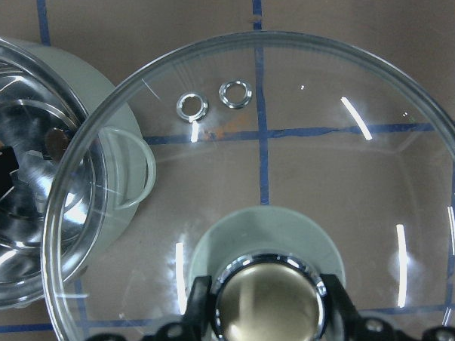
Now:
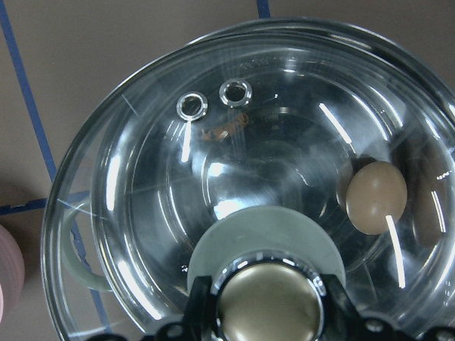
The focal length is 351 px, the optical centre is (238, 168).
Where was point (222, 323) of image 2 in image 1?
moved
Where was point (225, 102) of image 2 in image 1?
moved
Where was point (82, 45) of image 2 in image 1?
out of view
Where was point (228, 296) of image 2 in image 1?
moved
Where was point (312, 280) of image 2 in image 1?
moved
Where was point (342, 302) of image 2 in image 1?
on the gripper
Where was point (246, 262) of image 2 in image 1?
moved
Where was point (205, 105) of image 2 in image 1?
moved
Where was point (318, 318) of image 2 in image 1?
moved
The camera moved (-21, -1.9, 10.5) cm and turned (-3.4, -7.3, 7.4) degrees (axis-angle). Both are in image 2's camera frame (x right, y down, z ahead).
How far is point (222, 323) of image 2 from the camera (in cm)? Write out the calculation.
In image 1: it moved, so can't triangulate
Depth ~ 13.4 cm
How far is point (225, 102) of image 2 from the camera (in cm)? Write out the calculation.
In image 1: it moved, so can't triangulate
Depth ~ 22.2 cm
